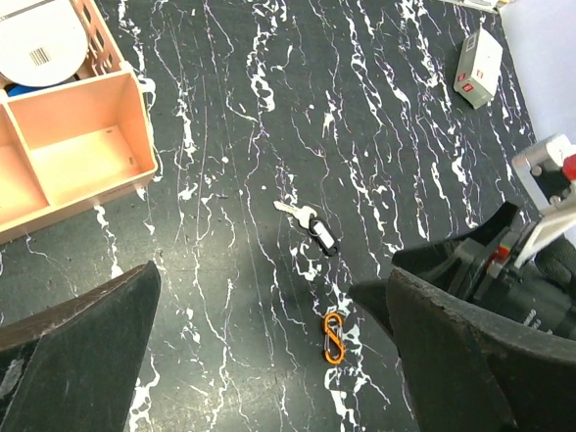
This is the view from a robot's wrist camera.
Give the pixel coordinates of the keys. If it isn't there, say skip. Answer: (x=307, y=220)
